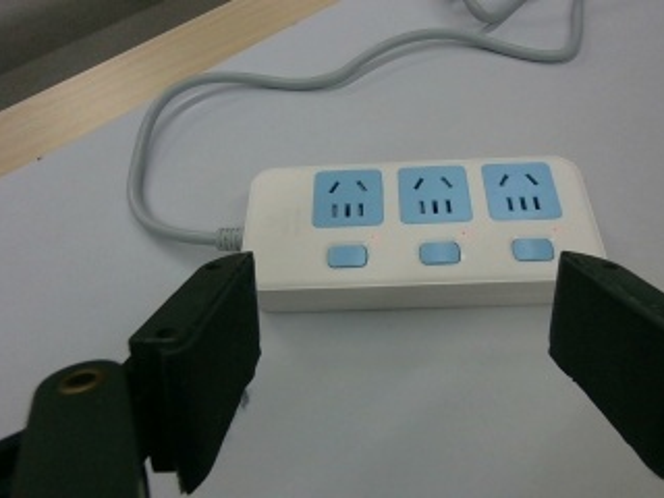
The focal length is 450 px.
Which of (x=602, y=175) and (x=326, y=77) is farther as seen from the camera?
(x=326, y=77)

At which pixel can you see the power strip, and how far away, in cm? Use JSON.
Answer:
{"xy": [418, 235], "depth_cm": 20.5}

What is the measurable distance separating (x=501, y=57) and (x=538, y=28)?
4.6 centimetres

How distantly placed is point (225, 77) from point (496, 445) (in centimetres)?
27.4

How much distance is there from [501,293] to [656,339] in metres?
0.135

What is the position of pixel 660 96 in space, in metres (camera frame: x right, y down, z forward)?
(0.214, -0.099, 0.274)

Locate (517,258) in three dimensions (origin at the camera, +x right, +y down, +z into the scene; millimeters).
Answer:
(83, 4, 194)

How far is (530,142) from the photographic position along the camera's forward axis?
0.265 m

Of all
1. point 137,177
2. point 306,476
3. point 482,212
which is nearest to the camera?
point 306,476

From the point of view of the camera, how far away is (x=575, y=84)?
287 mm

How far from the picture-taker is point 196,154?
287mm

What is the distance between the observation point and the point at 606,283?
80 millimetres

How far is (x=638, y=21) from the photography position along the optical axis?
1.034 feet

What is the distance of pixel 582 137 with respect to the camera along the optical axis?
10.31 inches

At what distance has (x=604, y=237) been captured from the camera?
0.741 ft

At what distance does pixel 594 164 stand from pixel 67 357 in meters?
0.301

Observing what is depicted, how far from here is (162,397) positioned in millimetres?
70
